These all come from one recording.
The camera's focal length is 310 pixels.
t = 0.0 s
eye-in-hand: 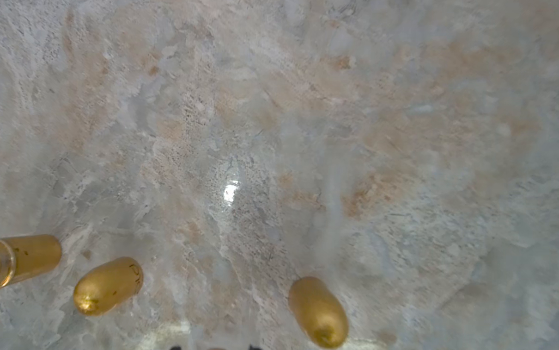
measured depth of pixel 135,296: 145 millimetres
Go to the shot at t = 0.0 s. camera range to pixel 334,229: 157 millimetres
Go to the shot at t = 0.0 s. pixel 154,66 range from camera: 157 millimetres
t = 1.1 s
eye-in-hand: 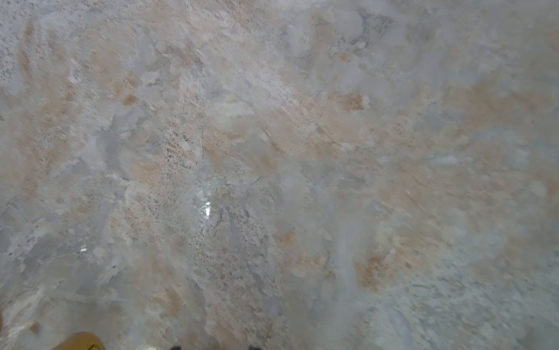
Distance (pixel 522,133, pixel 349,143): 71 millimetres
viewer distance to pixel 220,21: 138 millimetres
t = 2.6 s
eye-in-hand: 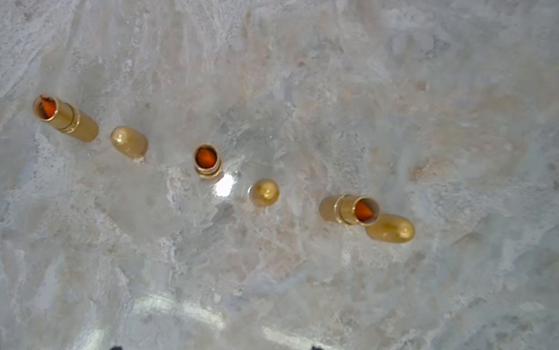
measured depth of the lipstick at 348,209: 202 millimetres
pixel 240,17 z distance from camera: 254 millimetres
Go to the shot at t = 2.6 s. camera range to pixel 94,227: 219 millimetres
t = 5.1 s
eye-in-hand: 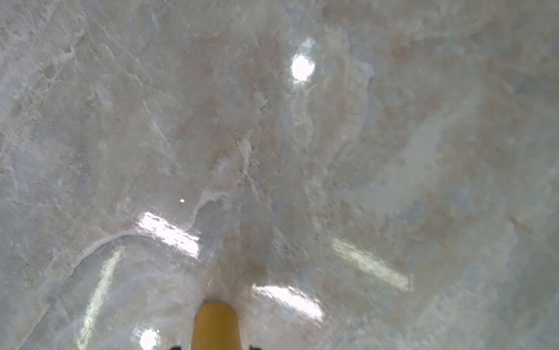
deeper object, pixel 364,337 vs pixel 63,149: pixel 364,337
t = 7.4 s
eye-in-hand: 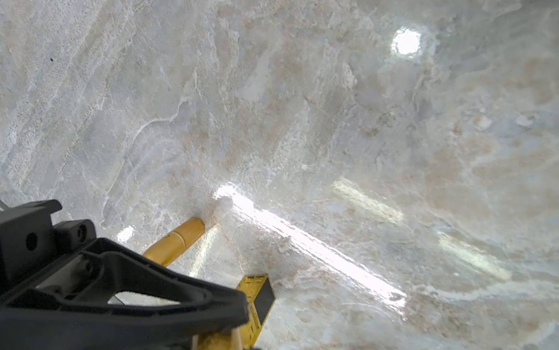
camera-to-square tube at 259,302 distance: 232 millimetres
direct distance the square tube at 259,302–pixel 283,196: 77 millimetres
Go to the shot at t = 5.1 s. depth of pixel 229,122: 103 millimetres
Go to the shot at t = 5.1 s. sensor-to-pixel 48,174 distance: 104 millimetres
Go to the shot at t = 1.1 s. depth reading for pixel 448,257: 138 millimetres
